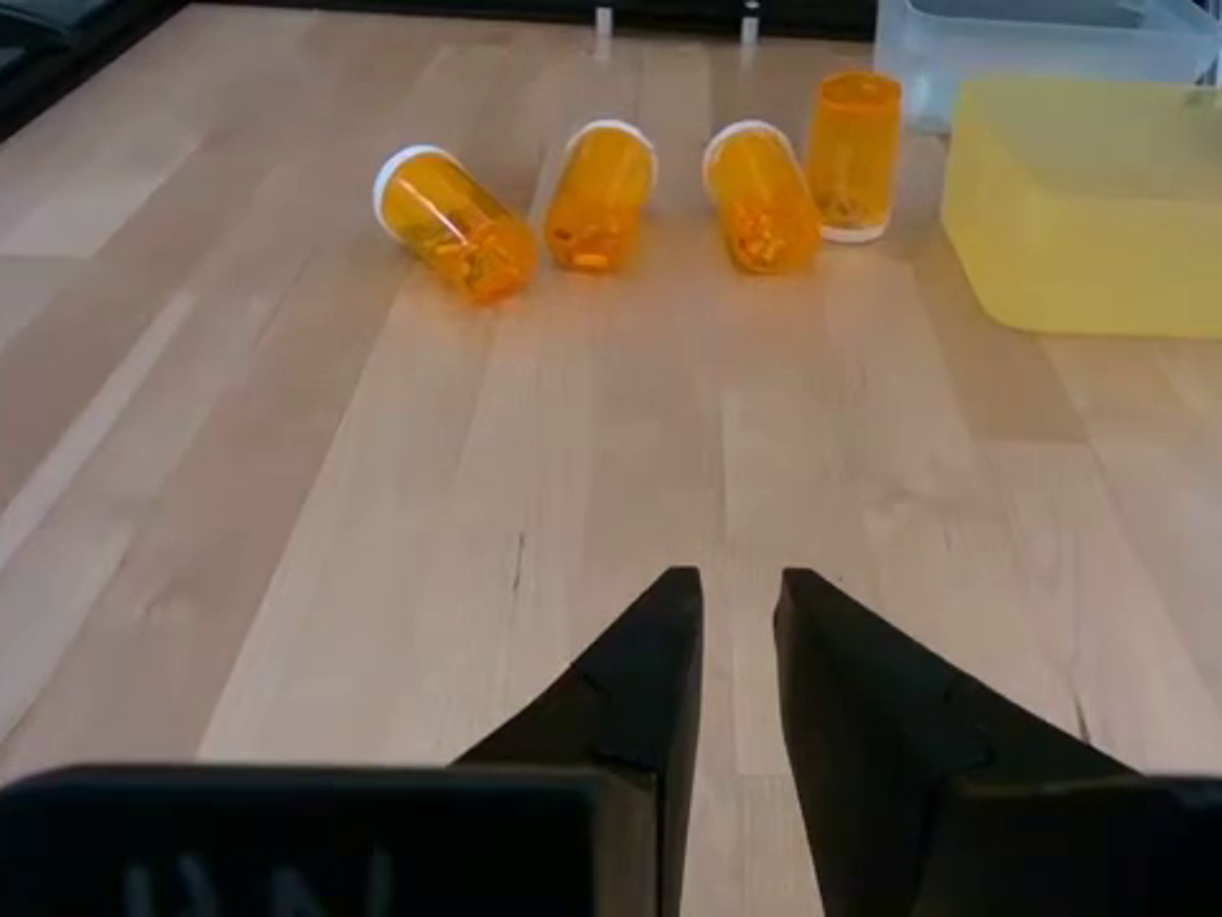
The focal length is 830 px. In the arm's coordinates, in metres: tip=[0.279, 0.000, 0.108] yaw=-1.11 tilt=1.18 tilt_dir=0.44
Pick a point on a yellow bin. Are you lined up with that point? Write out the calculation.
Yellow bin: at (1182, 207)
Going straight down, the gripper lands: below the image
Offset right in the image ≈ 0.191 m
Offset up in the image ≈ 0.232 m
Image right, in the arm's axes = (cos(yaw), sin(yaw)) = (cos(-1.11), sin(-1.11)) = (0.445, -0.896)
Image up, in the arm's axes = (-sin(yaw), cos(yaw)) = (0.896, 0.445)
Move = offset right × image right + offset up × image up = 0.191 × (0.445, -0.896) + 0.232 × (0.896, 0.445) = (0.293, -0.068) m
Target = tip + move = (0.279, 0.000) + (0.293, -0.068) = (0.572, -0.068) m
Distance to move = √(0.293² + (-0.068)²) = 0.301 m
Lined up (within 0.02 m)? 0.301 ≥ 0.02, so no
